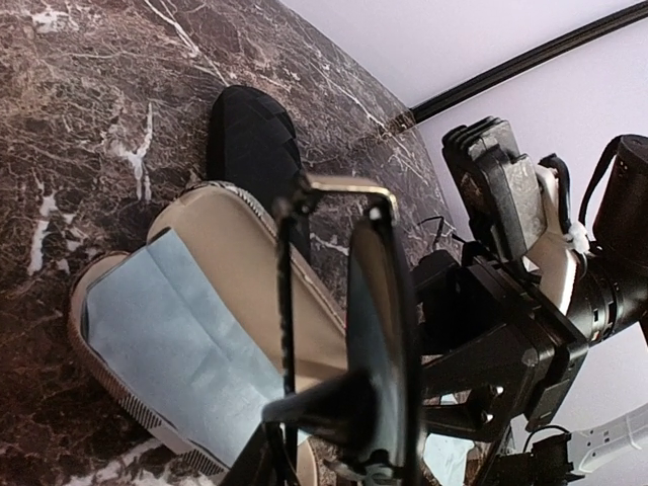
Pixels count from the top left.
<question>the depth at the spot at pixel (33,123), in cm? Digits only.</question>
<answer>12.7</answer>
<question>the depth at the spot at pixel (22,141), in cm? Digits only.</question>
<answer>12.0</answer>
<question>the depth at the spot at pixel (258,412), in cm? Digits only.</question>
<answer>16.1</answer>
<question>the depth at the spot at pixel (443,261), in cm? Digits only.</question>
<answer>18.2</answer>
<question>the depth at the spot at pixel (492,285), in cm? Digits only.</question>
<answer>15.3</answer>
